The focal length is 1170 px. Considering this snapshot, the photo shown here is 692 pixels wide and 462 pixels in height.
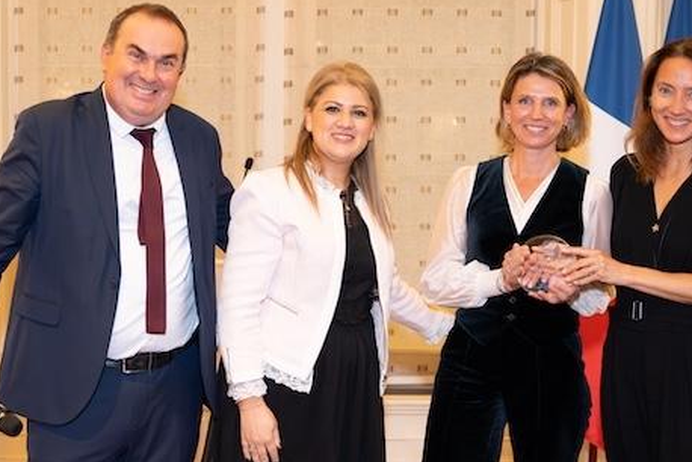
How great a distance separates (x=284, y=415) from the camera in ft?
8.75

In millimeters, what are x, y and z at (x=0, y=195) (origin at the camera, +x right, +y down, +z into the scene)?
(-762, -78, 2590)

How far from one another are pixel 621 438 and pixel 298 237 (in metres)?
0.94

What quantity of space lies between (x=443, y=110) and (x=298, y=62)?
27.4 inches

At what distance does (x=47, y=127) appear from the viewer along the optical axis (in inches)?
104

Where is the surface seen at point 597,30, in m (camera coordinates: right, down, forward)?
(1.00, -0.79, 4.69)

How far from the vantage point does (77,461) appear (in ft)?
8.58

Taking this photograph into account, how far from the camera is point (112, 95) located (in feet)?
8.84

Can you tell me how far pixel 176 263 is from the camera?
2691mm

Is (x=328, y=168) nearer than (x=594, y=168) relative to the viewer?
Yes

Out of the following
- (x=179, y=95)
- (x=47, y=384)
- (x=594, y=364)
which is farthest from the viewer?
(x=179, y=95)

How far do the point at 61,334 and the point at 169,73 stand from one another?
64cm

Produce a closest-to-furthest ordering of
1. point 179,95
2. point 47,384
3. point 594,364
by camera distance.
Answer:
point 47,384 → point 594,364 → point 179,95

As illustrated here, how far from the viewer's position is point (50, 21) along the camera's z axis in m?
5.28

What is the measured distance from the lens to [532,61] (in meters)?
2.91

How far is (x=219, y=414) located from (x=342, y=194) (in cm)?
59

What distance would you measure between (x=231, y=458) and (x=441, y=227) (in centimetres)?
83

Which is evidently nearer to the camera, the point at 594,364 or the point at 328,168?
the point at 328,168

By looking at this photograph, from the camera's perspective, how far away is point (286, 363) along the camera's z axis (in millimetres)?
2650

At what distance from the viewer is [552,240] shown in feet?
9.21

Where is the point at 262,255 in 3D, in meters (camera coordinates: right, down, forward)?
(-0.19, 0.06, 2.64)

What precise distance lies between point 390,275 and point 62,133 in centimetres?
85

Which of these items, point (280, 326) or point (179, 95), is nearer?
point (280, 326)
